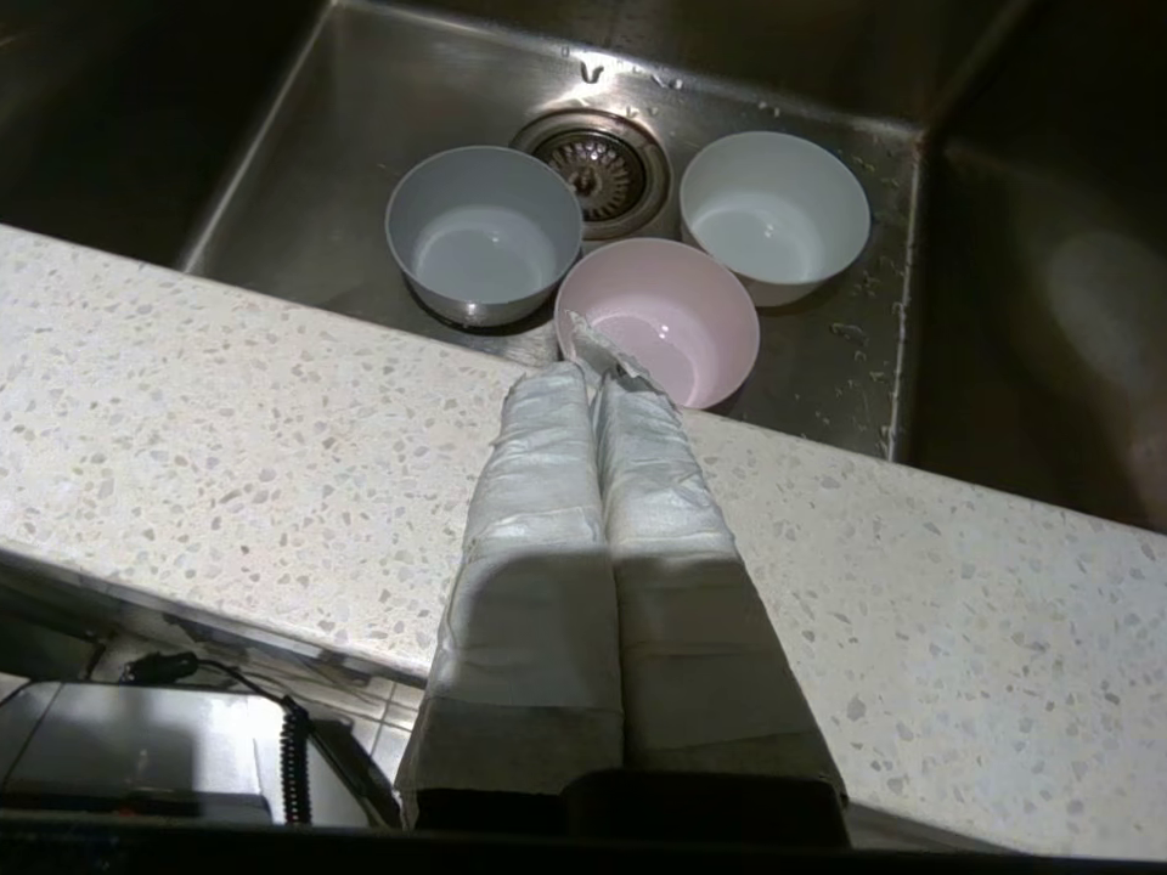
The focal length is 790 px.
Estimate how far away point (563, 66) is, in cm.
58.0
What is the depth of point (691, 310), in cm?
47.8
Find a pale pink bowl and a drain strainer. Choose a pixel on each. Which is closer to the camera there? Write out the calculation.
Pale pink bowl: pixel (661, 299), depth ≈ 48.1 cm
Drain strainer: pixel (591, 147), depth ≈ 55.2 cm
Depths: 48.1 < 55.2
Answer: pale pink bowl
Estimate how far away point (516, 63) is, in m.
0.579
